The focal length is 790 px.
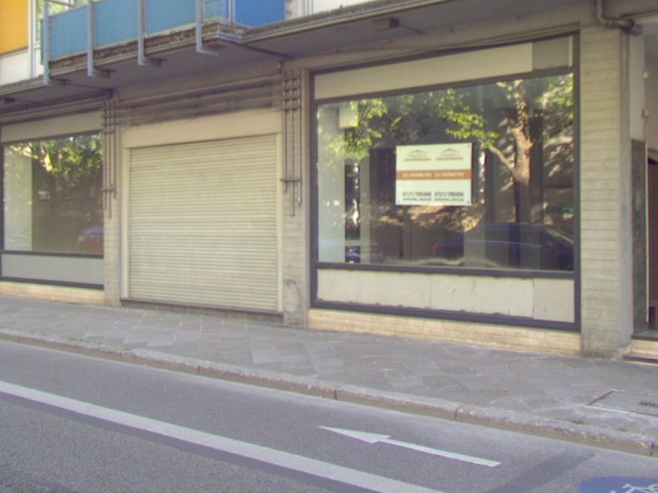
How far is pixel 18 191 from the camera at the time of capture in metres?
15.6

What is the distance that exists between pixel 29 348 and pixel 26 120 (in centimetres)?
602

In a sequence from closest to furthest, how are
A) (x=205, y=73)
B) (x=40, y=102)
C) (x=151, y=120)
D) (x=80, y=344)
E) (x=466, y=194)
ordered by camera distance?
(x=466, y=194) → (x=80, y=344) → (x=205, y=73) → (x=151, y=120) → (x=40, y=102)

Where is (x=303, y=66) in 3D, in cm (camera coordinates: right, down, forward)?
(-34, -232, 1033)

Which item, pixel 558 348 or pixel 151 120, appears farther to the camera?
pixel 151 120

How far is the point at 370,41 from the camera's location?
31.8 feet

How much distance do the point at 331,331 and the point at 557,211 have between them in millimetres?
8833

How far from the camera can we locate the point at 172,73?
37.4 ft

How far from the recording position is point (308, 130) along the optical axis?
1041cm

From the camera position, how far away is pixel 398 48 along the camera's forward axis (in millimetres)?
9424

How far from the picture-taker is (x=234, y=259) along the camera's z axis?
448 inches

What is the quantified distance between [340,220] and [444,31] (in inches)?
118

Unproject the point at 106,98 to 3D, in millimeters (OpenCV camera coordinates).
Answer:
(-3703, -2388, 12738)

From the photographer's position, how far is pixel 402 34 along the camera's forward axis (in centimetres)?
937

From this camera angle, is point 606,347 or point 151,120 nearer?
point 606,347

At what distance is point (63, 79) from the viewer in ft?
38.1

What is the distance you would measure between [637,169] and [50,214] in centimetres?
1643

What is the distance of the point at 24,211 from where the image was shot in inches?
620

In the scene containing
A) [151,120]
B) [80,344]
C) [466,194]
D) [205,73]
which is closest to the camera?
[466,194]

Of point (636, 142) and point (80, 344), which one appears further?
point (80, 344)

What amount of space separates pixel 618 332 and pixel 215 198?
596 centimetres

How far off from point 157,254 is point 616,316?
23.2ft

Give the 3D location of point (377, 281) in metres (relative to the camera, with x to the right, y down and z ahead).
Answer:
(0.58, 0.42, 9.88)
